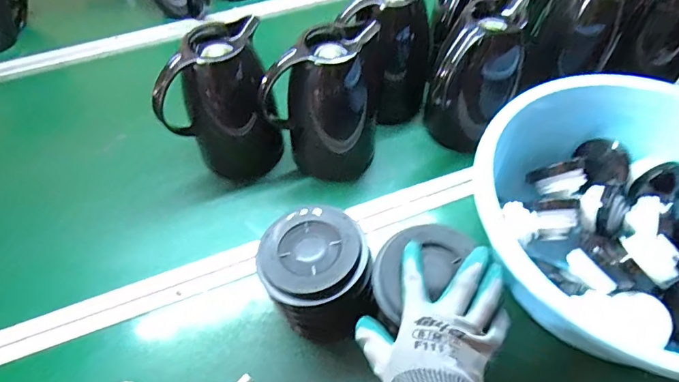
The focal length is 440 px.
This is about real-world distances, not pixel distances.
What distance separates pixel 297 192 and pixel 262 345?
242mm

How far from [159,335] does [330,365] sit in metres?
0.21

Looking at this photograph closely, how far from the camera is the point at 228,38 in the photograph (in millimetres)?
575

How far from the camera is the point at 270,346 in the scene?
0.52m

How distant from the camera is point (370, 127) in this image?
2.109 ft

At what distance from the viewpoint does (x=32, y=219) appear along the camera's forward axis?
0.84m

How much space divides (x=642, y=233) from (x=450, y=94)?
0.981ft

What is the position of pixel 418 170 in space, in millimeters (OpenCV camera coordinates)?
(123, -31, 688)

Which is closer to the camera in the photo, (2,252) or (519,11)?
(519,11)

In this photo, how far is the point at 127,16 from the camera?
1.13 metres

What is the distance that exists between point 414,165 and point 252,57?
29.0 cm

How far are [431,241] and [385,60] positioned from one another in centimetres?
30.0

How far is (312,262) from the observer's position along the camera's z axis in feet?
1.55

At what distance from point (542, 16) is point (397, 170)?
0.33 meters

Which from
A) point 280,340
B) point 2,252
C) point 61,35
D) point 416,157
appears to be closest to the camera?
point 280,340

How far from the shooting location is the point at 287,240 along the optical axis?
49.1 centimetres

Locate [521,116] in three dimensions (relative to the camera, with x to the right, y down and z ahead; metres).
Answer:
(0.235, -0.095, 0.568)

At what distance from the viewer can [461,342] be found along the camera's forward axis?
1.264 ft

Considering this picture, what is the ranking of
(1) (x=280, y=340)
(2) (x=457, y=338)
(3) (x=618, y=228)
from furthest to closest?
(3) (x=618, y=228) > (1) (x=280, y=340) > (2) (x=457, y=338)

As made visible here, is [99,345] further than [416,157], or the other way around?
[416,157]

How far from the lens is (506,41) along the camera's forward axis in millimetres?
575

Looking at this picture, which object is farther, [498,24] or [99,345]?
[498,24]

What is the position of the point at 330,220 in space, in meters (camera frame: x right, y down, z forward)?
(-0.010, 0.033, 0.493)
